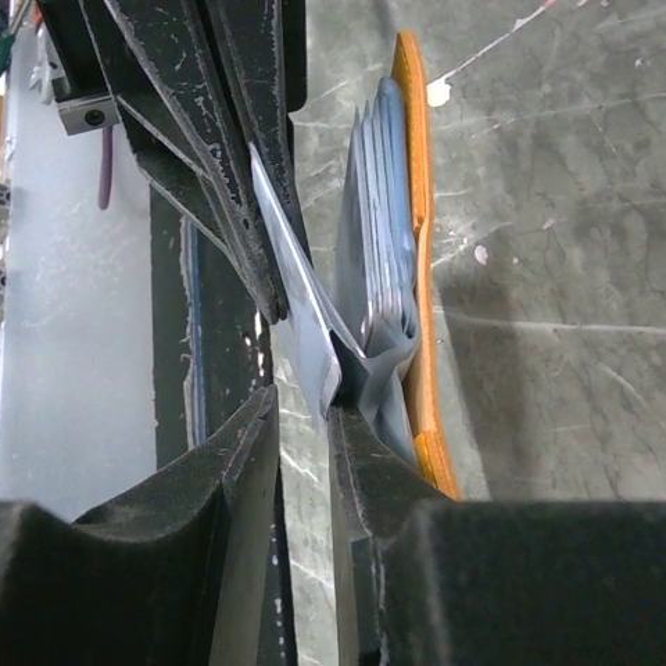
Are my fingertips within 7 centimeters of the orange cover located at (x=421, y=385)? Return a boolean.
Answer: True
